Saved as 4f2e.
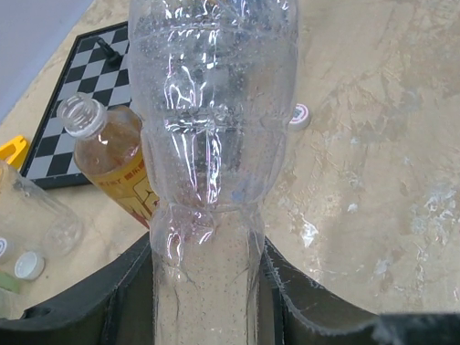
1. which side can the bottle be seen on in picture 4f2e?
left
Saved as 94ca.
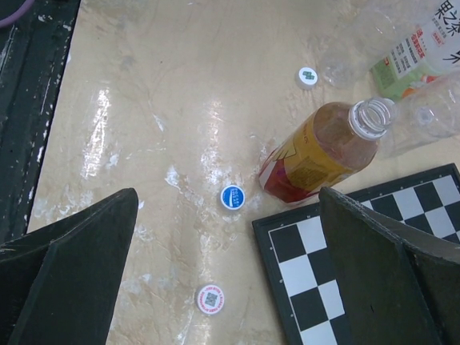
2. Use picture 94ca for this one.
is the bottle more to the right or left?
right
